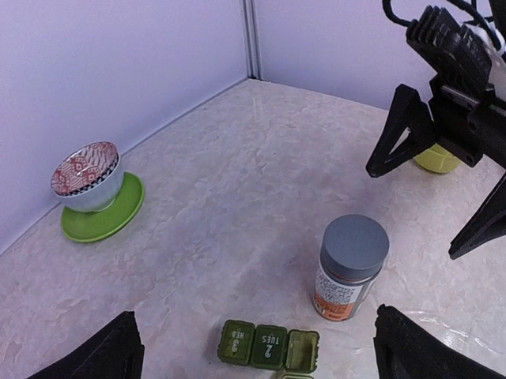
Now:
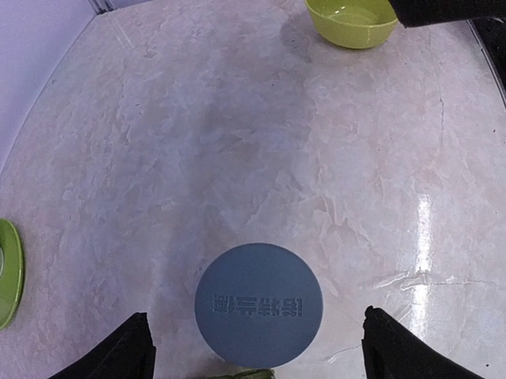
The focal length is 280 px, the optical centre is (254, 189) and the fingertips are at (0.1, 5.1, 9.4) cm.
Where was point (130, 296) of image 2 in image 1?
[227, 262]
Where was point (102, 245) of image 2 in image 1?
[218, 225]
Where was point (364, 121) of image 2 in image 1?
[422, 216]
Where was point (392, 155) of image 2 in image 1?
[435, 240]
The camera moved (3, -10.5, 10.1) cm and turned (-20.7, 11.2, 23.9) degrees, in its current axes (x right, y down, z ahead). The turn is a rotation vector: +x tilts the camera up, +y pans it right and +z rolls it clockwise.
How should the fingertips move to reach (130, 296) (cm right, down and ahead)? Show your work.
Match in image 1: (227, 262)
Lens distortion: too large to triangulate
Depth ~ 21.9 cm
Right of the camera ~ -11.0 cm
Down from the camera ~ 9.4 cm
From the fingertips = (right, down, depth) - fingertips = (-11.0, 9.4, 21.9) - (0.1, 5.1, 9.4) = (-11.1, 4.3, 12.5) cm
Between the fingers? no
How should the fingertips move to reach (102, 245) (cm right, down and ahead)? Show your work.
Match in image 1: (218, 225)
Lens distortion: too large to triangulate
Depth ~ 24.3 cm
Right of the camera ~ -14.9 cm
Down from the camera ~ 5.5 cm
From the fingertips = (right, down, depth) - fingertips = (-14.9, 5.5, 24.3) - (0.1, 5.1, 9.4) = (-15.0, 0.4, 14.9) cm
Between the fingers? no
